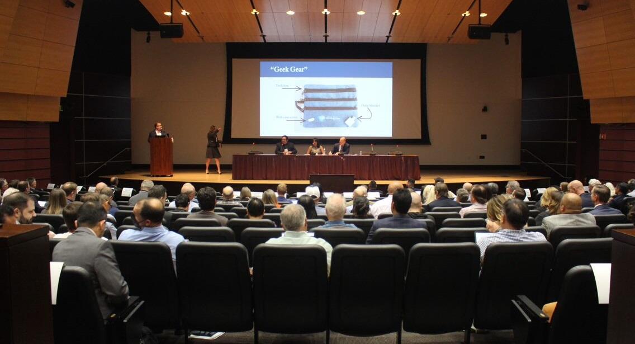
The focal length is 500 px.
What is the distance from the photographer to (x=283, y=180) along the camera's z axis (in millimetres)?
11344

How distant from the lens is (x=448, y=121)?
14859 millimetres

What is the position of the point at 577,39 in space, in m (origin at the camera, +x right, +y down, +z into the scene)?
(5.22, -2.66, 10.08)

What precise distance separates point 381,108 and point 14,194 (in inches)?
446

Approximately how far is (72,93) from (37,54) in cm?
300

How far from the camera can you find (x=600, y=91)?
10.2 metres

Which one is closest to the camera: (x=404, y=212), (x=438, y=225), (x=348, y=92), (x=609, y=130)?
(x=404, y=212)

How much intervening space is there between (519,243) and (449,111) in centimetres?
1261

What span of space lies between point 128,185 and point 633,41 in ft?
35.4

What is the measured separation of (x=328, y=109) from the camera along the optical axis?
45.8 feet

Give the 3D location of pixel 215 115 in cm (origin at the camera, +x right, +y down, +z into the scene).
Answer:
(-301, -167, 1480)

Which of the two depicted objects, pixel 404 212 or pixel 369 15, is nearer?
pixel 404 212

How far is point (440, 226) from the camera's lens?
4.90 meters

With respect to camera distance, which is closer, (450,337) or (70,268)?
(70,268)

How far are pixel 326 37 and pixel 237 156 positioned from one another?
12.9 feet

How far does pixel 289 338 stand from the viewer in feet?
10.2

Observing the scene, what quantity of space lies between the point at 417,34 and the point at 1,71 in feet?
29.2

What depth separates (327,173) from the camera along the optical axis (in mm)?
11484

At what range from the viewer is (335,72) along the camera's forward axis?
1403 cm

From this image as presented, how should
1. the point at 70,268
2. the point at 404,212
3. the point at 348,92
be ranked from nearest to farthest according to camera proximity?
the point at 70,268
the point at 404,212
the point at 348,92

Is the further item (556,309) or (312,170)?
(312,170)

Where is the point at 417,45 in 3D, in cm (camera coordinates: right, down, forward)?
(285, -360, 1430)

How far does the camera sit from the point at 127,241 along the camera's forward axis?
2730 millimetres
